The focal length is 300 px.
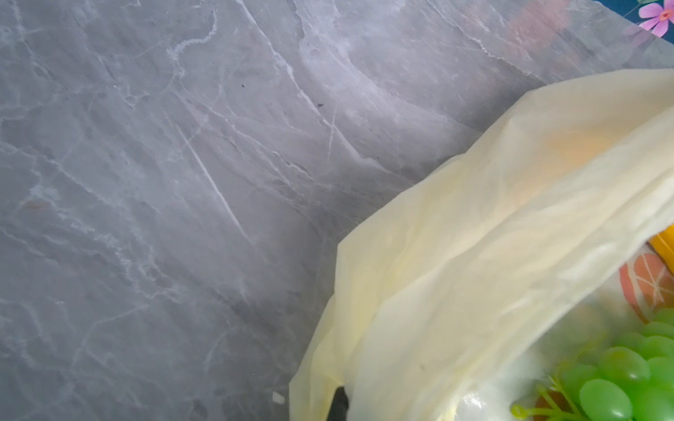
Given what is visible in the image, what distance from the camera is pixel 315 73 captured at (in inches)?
7.58

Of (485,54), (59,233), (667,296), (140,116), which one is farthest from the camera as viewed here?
(485,54)

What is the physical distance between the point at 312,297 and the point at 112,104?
130 mm

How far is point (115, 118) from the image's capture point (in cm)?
15.3

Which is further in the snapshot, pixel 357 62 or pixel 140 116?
pixel 357 62

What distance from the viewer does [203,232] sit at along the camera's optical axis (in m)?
0.14

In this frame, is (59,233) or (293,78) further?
(293,78)

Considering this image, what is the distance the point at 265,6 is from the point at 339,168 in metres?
0.11

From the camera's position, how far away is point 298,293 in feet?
0.47

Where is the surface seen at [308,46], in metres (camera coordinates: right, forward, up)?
(-0.018, 0.199, 0.097)

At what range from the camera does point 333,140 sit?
17.8cm

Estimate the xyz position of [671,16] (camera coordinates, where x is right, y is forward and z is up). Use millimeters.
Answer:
(409, 358, 220)

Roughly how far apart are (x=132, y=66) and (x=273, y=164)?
84 mm

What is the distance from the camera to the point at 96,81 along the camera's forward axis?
15.7 cm

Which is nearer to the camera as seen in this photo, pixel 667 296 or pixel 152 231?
pixel 152 231

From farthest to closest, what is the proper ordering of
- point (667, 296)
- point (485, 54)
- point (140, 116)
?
point (485, 54) > point (667, 296) > point (140, 116)

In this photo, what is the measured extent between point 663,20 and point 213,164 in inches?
21.58

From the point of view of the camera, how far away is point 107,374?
0.380ft

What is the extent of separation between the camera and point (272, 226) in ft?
0.49

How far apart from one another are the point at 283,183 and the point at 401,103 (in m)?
0.10

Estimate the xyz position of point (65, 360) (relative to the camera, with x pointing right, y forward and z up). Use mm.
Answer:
(-102, 115, -53)

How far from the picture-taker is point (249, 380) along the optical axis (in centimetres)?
12.5

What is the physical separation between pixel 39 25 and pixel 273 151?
12.3 cm
